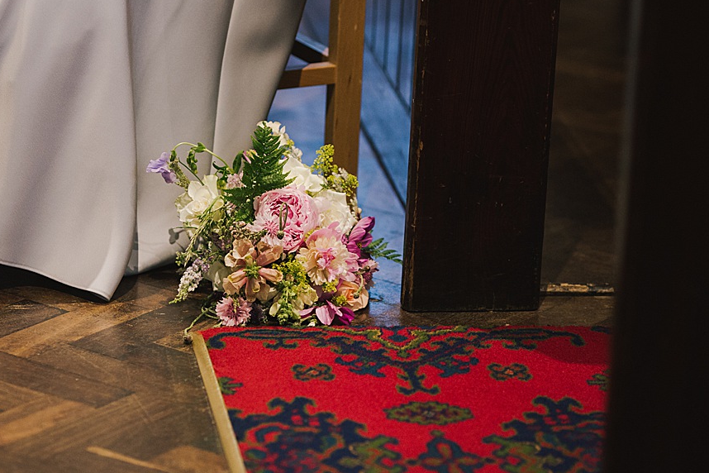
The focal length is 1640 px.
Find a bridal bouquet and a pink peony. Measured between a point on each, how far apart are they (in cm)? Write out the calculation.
Bridal bouquet: at (272, 233), depth ≈ 226.1 cm
Pink peony: at (286, 215), depth ≈ 227.8 cm
Gap in the image plane ≈ 3.1 cm
Depth gap = 227.8 - 226.1 = 1.7 cm
Straight-line distance = sqrt(gap in the image plane^2 + depth gap^2) = sqrt(3.1^2 + 1.7^2) = 3.5 cm
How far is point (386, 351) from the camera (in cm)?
220.4
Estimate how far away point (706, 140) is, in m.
1.522
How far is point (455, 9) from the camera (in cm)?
224.9
